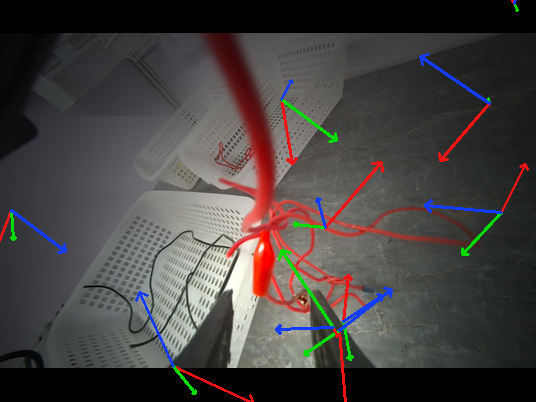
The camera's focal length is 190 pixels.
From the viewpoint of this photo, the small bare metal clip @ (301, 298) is 237 mm away.
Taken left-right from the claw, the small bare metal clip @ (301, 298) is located 42 mm right.
